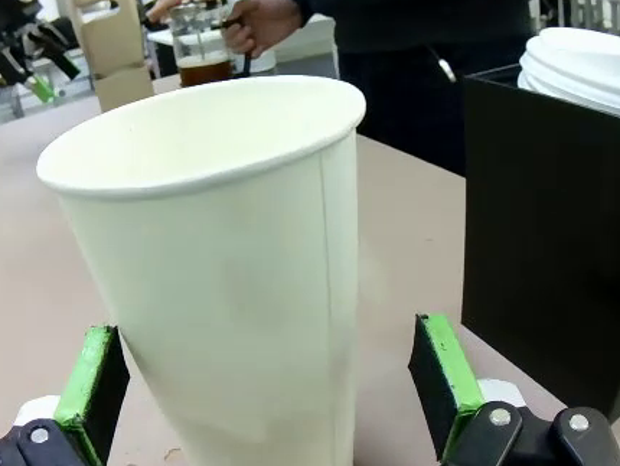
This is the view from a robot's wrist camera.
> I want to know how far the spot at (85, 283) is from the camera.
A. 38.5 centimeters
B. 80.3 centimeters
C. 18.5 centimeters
A
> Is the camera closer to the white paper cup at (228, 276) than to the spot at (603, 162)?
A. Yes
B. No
A
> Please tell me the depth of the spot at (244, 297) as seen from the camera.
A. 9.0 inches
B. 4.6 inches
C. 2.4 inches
B
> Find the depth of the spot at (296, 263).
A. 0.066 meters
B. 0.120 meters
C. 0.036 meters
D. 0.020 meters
B
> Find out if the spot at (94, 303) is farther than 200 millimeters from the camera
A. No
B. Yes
B
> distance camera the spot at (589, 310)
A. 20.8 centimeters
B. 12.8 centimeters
A
